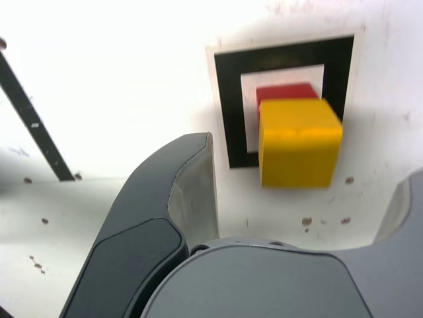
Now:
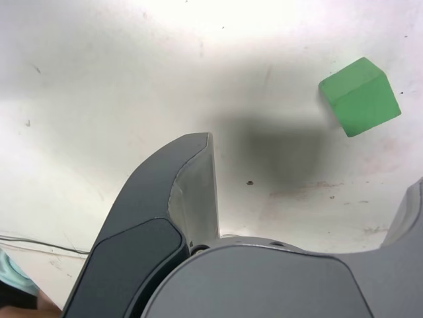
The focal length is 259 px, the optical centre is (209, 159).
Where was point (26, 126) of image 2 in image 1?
hidden
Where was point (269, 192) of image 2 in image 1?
out of view
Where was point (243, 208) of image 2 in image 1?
out of view
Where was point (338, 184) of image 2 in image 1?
out of view
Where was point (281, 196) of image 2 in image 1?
out of view
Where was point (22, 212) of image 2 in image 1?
out of view
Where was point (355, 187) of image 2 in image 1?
out of view
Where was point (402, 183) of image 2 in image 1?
out of view
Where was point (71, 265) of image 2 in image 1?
out of view
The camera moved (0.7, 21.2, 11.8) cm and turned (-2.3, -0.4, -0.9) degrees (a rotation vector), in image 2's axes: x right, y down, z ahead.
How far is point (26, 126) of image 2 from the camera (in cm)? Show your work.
In image 1: hidden, so can't triangulate
Estimated depth ≈ 29.5 cm
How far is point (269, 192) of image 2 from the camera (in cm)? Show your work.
In image 1: out of view, so can't triangulate
Estimated depth ≈ 30.9 cm
